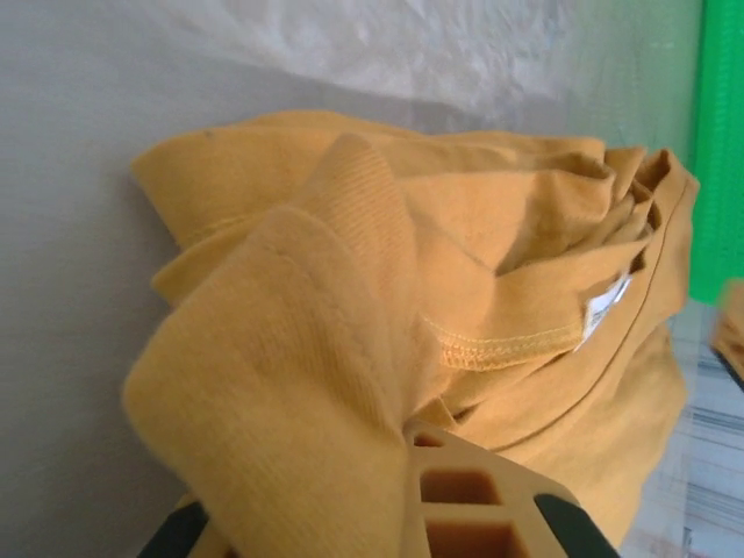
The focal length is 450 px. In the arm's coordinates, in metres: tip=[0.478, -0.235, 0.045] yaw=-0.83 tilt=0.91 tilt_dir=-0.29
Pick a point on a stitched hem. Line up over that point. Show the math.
Stitched hem: pixel (500, 345)
Spot straight below the gripper: (301, 415)
Gap right in the picture ~ 0.035 m
Gap up in the picture ~ 0.016 m
Picture right, in the arm's axes = (cos(yaw), sin(yaw)) = (cos(-0.83), sin(-0.83)) = (0.675, -0.738)
Picture up, in the arm's axes = (-sin(yaw), cos(yaw)) = (0.738, 0.675)
Move = gap right * picture right + gap up * picture up = 0.035 * (0.675, -0.738) + 0.016 * (0.738, 0.675) = (0.035, -0.015) m
Goal = tip + move = (0.478, -0.235) + (0.035, -0.015) = (0.513, -0.250) m
Length of the move = sqrt(0.035**2 + (-0.015)**2) = 0.038 m
Lined up to begin with (within 0.02 m)? 0.038 >= 0.02, so no
